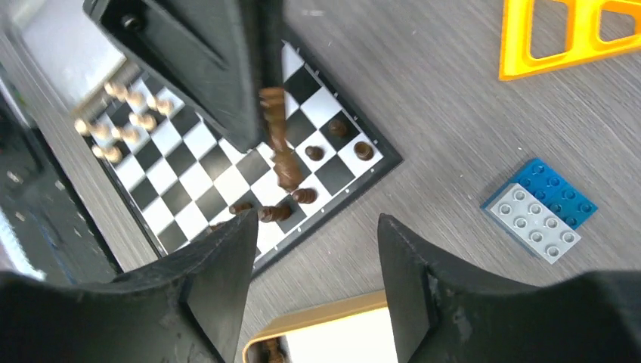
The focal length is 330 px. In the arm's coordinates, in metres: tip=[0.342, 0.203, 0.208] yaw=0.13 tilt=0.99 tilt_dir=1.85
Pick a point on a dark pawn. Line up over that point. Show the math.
Dark pawn: pixel (303, 196)
Where the gripper would land: (360, 216)
Gap right in the picture ≈ -0.055 m
Gap up in the picture ≈ 0.019 m
Picture right, in the arm's axes = (cos(yaw), sin(yaw)) = (cos(0.13), sin(0.13)) = (0.992, 0.130)
Picture up, in the arm's axes = (-sin(yaw), cos(yaw)) = (-0.130, 0.992)
Move = gap right × picture right + gap up × picture up = -0.055 × (0.992, 0.130) + 0.019 × (-0.130, 0.992) = (-0.057, 0.012) m
Goal = tip + move = (0.342, 0.203) + (-0.057, 0.012) = (0.285, 0.215) m
Length of the move = √((-0.057)² + 0.012²) = 0.058 m
Lined up before the move (within 0.02 m)? 0.058 ≥ 0.02, so no
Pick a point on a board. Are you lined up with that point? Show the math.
Board: pixel (181, 175)
Where the gripper would land: (360, 216)
Gap right in the picture ≈ -0.202 m
Gap up in the picture ≈ 0.044 m
Picture right, in the arm's axes = (cos(yaw), sin(yaw)) = (cos(0.13), sin(0.13)) = (0.992, 0.130)
Picture up, in the arm's axes = (-sin(yaw), cos(yaw)) = (-0.130, 0.992)
Move = gap right × picture right + gap up × picture up = -0.202 × (0.992, 0.130) + 0.044 × (-0.130, 0.992) = (-0.206, 0.017) m
Goal = tip + move = (0.342, 0.203) + (-0.206, 0.017) = (0.136, 0.220) m
Length of the move = √((-0.206)² + 0.017²) = 0.207 m
Lined up (within 0.02 m)? 0.207 ≥ 0.02, so no
